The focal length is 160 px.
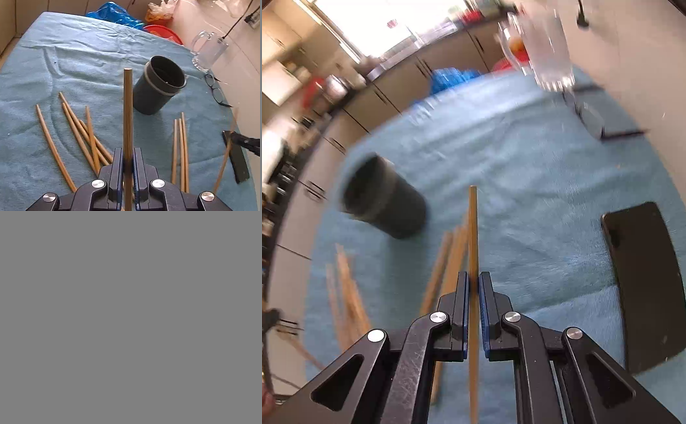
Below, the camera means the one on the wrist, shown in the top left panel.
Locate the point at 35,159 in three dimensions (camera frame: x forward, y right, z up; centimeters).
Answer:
(20.0, -14.4, -8.0)

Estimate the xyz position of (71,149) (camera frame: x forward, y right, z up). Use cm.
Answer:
(23.4, -9.3, -6.9)

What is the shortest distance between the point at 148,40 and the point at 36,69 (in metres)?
0.399

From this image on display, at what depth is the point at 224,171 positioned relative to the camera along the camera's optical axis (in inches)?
12.64

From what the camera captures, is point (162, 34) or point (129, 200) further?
point (162, 34)

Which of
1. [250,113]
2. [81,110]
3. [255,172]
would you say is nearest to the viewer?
[81,110]

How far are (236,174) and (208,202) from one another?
392mm

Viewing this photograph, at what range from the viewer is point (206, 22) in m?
0.802

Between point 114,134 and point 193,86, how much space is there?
32.1 cm

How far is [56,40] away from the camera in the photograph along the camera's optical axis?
14.48 inches

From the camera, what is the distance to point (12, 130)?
206mm

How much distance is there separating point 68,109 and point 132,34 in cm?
37.9

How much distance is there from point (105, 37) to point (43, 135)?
350mm

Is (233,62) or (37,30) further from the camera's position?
(233,62)

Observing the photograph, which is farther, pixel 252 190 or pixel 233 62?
pixel 233 62

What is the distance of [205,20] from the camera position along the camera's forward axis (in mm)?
805

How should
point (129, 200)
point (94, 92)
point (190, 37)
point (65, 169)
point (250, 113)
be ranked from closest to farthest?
1. point (129, 200)
2. point (65, 169)
3. point (94, 92)
4. point (250, 113)
5. point (190, 37)

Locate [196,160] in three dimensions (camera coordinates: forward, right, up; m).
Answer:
(0.312, 0.145, -0.120)

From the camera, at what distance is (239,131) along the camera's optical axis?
44.9 centimetres

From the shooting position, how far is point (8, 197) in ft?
0.483

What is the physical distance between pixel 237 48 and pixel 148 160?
0.691 metres

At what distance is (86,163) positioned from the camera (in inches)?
9.04

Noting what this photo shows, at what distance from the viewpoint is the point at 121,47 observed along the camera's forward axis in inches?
17.70
